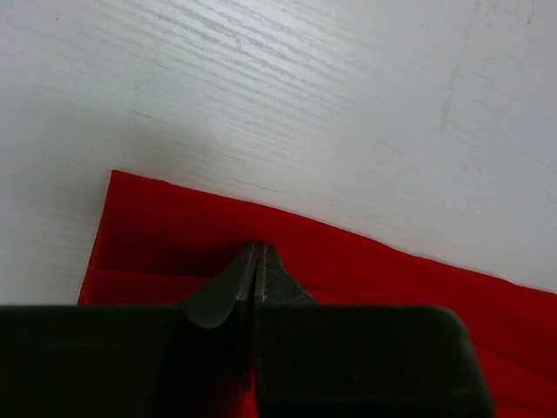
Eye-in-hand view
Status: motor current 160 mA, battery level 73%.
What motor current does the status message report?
The status message reports a motor current of 160 mA.
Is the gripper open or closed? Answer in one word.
Closed
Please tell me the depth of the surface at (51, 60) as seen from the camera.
0.119 m
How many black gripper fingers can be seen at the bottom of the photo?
Two fingers
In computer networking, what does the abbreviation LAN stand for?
Local area network
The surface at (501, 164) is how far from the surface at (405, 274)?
0.081 m
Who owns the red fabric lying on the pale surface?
I can't tell from the photo who owns the fabric.
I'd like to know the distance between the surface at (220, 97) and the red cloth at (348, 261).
0.097 m
